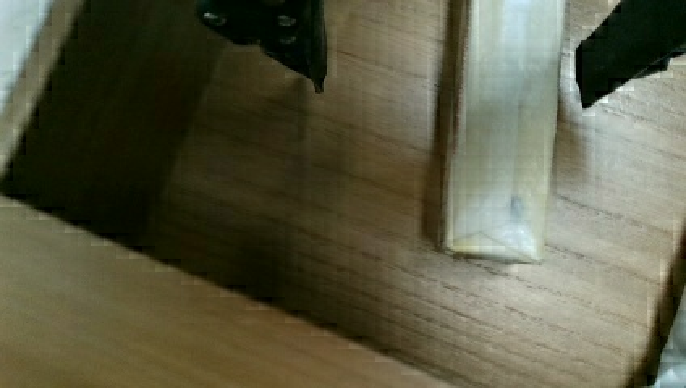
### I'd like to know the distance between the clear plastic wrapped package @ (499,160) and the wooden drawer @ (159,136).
The vector from the clear plastic wrapped package @ (499,160) to the wooden drawer @ (159,136) has a length of 12.4 centimetres.

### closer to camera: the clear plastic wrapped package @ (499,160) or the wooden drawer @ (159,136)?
Checking the clear plastic wrapped package @ (499,160) against the wooden drawer @ (159,136), the one with less depth is the clear plastic wrapped package.

